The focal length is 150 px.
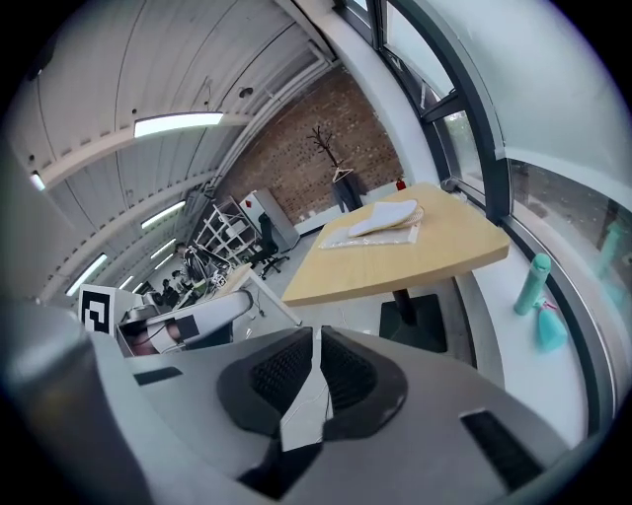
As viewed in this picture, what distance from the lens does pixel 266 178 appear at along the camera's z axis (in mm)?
3099

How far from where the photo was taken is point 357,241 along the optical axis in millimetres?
490

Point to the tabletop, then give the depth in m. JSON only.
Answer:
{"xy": [434, 251], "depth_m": 0.275}

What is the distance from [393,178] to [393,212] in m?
2.456

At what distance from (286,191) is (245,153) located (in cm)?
138.1

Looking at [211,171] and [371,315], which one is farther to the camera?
[211,171]

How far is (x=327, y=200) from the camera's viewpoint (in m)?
2.983

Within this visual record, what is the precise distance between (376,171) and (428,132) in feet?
4.487

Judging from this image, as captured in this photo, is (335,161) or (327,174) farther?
(327,174)

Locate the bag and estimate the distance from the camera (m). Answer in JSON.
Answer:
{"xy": [367, 239], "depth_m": 0.466}

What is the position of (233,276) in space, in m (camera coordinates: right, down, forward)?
(-0.667, 0.178, 1.092)

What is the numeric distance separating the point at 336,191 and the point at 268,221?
1.438 metres

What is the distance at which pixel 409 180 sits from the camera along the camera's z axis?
1.848m

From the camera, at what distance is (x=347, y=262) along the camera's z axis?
44.0 centimetres

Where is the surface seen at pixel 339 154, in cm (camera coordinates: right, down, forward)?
(38.8, -178.1, 234.6)

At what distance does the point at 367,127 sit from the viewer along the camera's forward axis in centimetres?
191.8

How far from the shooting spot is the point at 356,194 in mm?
2508

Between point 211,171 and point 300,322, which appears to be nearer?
point 300,322

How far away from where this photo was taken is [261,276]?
117.63 inches
